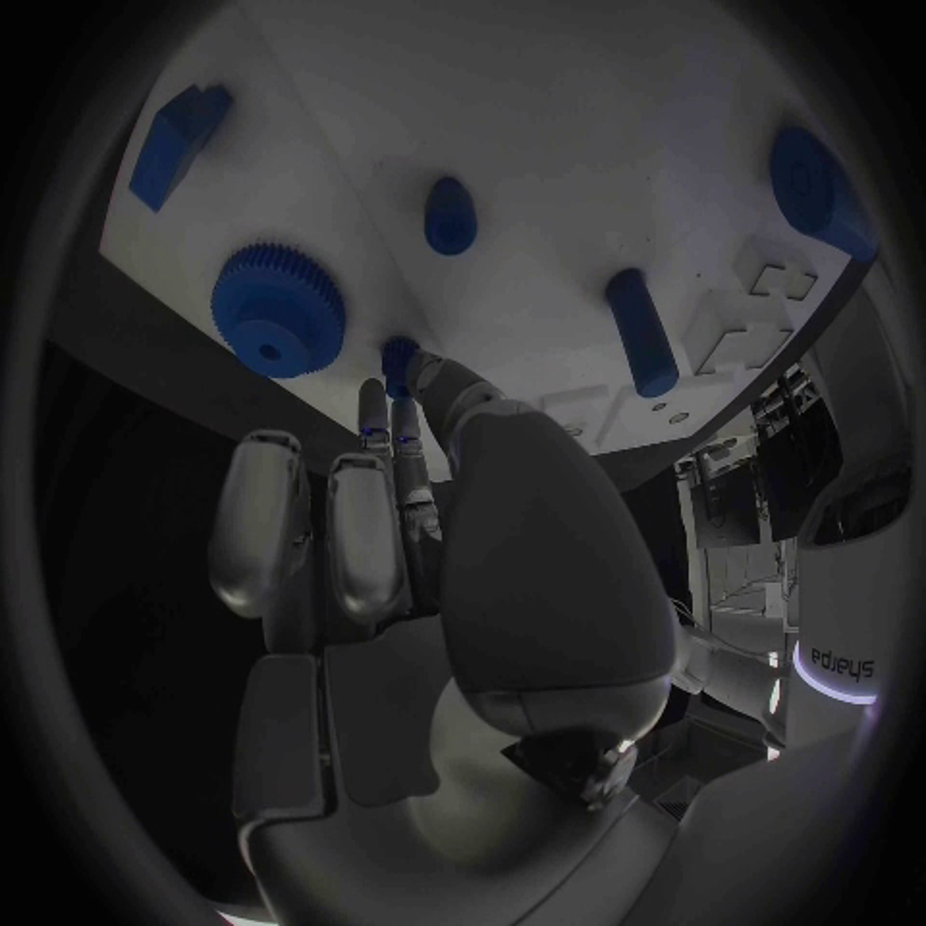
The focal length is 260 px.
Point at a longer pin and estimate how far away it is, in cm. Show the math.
Location: (643, 330)
Opposite edges: (621, 270), (662, 395)
Size in pixels = √((662 - 621)² + (395 - 270)²) = 132 px
True size ≈ 4.0 cm
Distance from the camera = focal length · true size / size in pixels = 260 · 4.0 / 132 = 7.9 cm
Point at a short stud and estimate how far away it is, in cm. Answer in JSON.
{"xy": [448, 215], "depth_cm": 5.0}
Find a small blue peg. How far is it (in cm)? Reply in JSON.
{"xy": [400, 357], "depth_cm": 12.3}
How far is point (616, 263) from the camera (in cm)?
7.3
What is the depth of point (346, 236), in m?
0.075
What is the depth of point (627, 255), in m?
0.069
